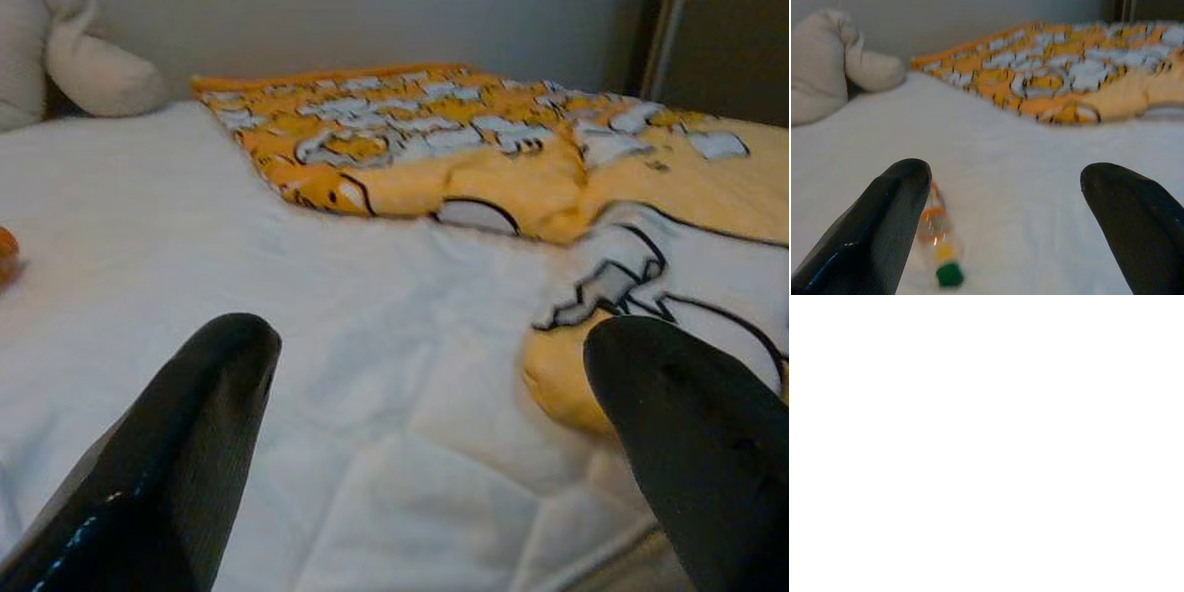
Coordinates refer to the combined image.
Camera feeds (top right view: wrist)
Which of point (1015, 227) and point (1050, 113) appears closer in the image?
point (1015, 227)

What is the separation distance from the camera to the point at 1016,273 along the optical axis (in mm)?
305

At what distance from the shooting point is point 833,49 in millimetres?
869

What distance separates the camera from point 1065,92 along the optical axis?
0.63m

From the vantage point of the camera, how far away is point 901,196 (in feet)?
0.24

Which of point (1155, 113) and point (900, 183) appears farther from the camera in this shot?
point (1155, 113)

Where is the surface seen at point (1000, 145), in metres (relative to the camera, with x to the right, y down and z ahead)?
(0.019, -0.007, 0.531)

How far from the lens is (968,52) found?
1.12 m

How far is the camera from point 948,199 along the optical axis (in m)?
0.43

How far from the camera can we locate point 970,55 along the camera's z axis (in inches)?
42.62

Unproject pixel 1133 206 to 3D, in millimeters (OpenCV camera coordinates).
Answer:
(40, 16, 71)

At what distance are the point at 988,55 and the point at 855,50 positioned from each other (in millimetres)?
496

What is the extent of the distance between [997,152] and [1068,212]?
0.20 m

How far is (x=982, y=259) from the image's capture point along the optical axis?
32.7 centimetres

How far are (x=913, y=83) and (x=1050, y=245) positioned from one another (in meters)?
0.82

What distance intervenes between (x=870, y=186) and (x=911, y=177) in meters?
0.01

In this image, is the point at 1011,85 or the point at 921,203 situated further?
the point at 1011,85
